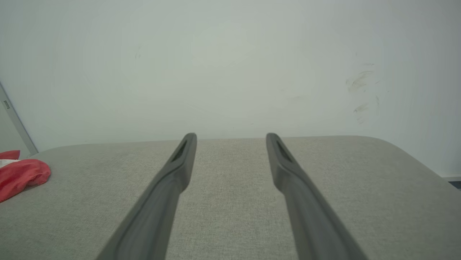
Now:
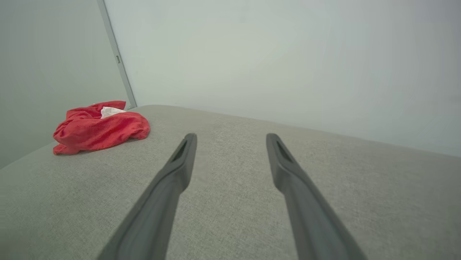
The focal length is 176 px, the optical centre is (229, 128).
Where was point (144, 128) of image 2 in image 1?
[43, 173]
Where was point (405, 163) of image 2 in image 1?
[263, 148]
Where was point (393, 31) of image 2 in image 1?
[248, 59]
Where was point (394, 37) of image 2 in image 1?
[249, 63]
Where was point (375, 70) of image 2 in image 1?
[245, 87]
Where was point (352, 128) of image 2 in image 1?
[244, 131]
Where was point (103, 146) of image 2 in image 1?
out of view
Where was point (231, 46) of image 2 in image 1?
[132, 79]
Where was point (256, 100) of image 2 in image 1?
[167, 124]
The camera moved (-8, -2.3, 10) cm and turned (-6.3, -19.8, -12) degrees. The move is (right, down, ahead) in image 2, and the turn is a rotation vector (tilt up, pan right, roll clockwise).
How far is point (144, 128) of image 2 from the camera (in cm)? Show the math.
In image 1: (43, 173)
Lens distortion: too large to triangulate
Depth ≈ 40.7 cm
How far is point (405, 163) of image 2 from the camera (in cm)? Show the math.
In image 1: (263, 148)
Lens distortion: too large to triangulate
Depth ≈ 28.3 cm
